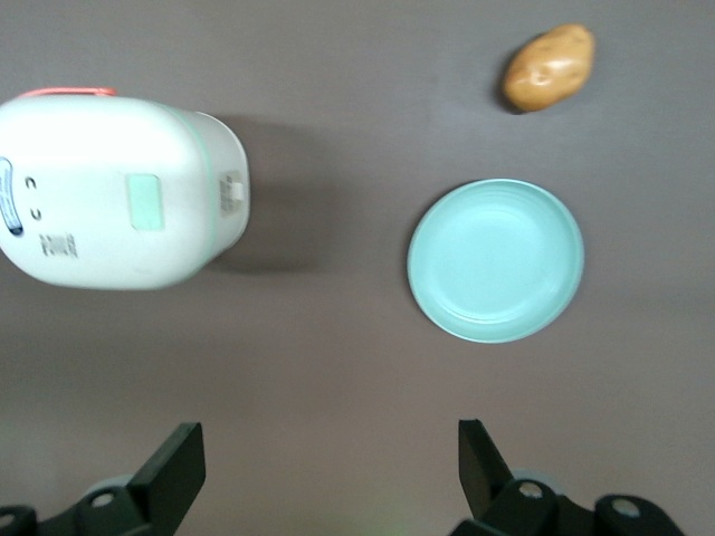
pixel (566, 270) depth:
0.506 meters
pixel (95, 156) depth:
0.334 meters
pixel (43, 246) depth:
0.358 meters
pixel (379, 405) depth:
0.588 meters
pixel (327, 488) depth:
0.630 meters
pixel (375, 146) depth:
0.497 meters
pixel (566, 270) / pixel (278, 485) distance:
0.501 meters
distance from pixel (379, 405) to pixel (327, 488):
0.161 meters
